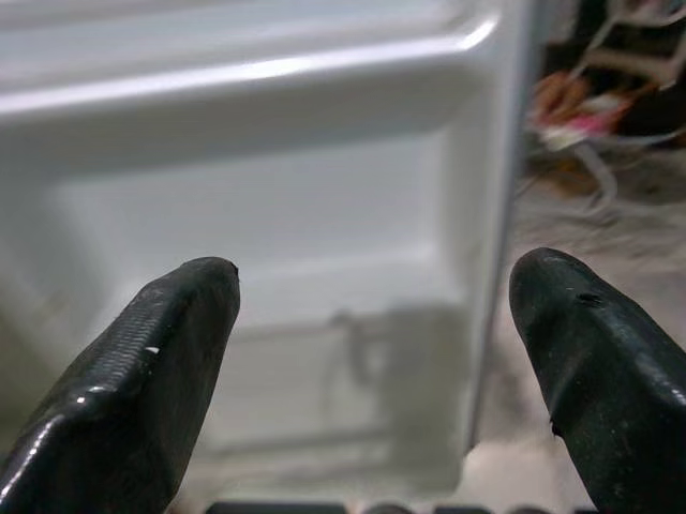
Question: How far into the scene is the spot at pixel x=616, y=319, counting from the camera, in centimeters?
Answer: 7.0

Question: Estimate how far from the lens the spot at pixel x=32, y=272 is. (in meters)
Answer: 0.344

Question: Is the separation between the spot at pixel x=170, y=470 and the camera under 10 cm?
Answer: yes

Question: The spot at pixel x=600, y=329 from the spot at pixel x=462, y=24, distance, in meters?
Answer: 0.255

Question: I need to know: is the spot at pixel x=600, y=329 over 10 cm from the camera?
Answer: no

